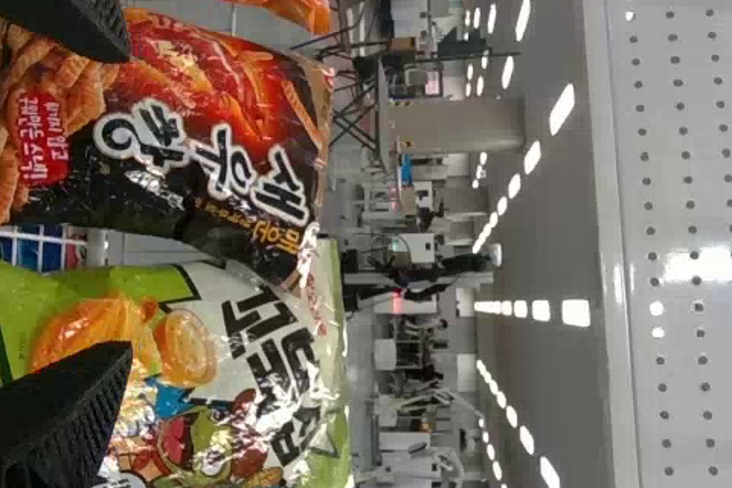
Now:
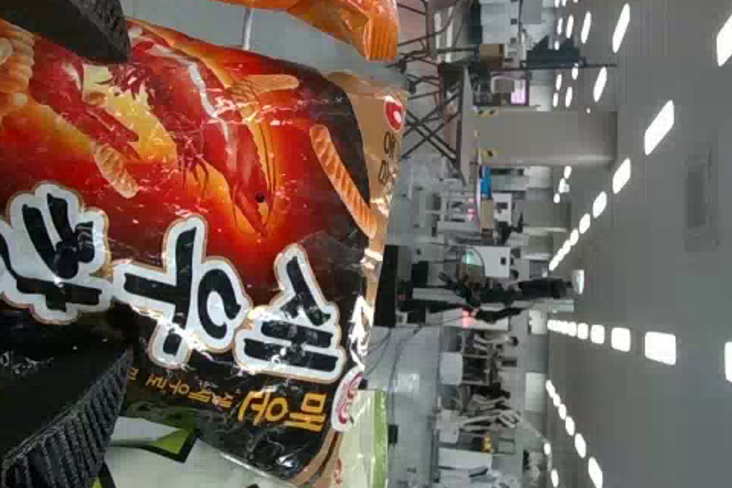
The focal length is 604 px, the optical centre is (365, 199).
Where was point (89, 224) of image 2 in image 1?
[174, 120]
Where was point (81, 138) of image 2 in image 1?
[162, 77]
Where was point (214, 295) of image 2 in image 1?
[238, 164]
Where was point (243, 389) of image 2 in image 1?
[256, 218]
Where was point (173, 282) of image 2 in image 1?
[218, 155]
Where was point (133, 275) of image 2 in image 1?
[199, 147]
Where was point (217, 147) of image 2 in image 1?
[233, 87]
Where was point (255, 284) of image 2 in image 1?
[259, 162]
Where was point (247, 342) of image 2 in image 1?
[256, 193]
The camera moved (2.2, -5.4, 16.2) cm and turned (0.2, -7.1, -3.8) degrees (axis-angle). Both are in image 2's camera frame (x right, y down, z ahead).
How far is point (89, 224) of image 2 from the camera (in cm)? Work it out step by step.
In image 1: (174, 120)
Lens distortion: small
Without the rotation = (174, 120) rotated by (-0.2, 7.1, 3.8) degrees = (259, 115)
Parallax in x = 259 - 89 = 170 px
Pixels from centre = 259 - 365 = -106 px
Depth = (focal length * move right - pixels from centre * move ahead) / parallax = (604 * 2.2 - (-106) * 16.2) / 170 = (1328.8 - (-1717.2)) / 170 = 3046 / 170 = 17.9 cm
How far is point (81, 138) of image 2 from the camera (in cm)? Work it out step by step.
In image 1: (162, 77)
Lens distortion: small
Without the rotation = (162, 77) rotated by (-0.2, 7.1, 3.8) degrees = (250, 73)
Parallax in x = 250 - 81 = 169 px
Pixels from centre = 250 - 365 = -115 px
Depth = (focal length * move right - pixels from centre * move ahead) / parallax = (604 * 2.2 - (-115) * 16.2) / 169 = (1328.8 - (-1863)) / 169 = 3191.8 / 169 = 18.9 cm
